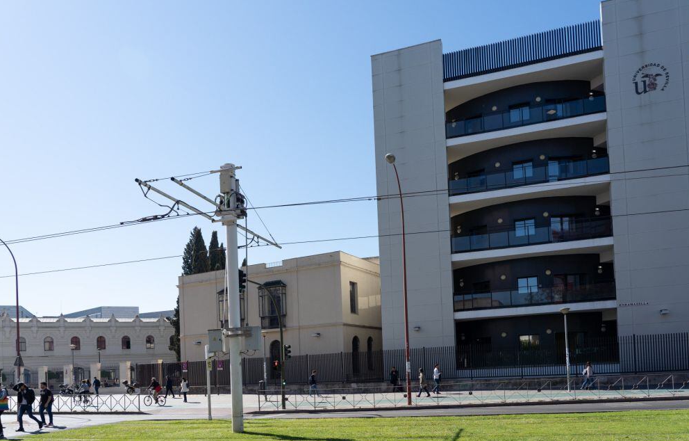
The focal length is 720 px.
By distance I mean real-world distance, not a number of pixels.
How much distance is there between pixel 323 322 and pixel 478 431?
104ft

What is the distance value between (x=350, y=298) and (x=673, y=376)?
22.2 metres

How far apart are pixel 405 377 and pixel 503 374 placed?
18.9ft

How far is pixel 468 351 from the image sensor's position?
40.2 metres

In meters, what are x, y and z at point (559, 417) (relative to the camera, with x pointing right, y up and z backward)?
(5.78, -5.29, -19.24)

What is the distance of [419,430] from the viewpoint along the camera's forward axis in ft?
57.2

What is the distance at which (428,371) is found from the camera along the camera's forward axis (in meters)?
40.6

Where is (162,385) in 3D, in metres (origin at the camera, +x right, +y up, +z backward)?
(-13.52, -12.23, -53.37)

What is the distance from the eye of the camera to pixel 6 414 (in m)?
35.6

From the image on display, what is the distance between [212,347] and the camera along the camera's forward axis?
2036cm

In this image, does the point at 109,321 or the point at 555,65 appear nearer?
the point at 555,65

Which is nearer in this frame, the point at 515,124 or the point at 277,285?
the point at 515,124

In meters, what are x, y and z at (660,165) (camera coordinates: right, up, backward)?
(16.41, 2.87, -37.13)

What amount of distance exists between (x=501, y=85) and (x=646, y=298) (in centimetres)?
1467

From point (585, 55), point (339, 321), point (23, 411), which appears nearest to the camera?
point (23, 411)

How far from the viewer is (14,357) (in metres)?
73.3

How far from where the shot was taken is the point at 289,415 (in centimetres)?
2746

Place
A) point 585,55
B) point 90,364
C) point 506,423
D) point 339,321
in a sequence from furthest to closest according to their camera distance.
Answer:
1. point 90,364
2. point 339,321
3. point 585,55
4. point 506,423

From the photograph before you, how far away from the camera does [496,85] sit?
42.4m

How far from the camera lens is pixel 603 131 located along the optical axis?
40194 millimetres

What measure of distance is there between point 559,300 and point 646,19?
51.3 ft

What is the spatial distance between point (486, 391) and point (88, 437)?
20400mm

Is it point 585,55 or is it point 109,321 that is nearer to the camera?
point 585,55
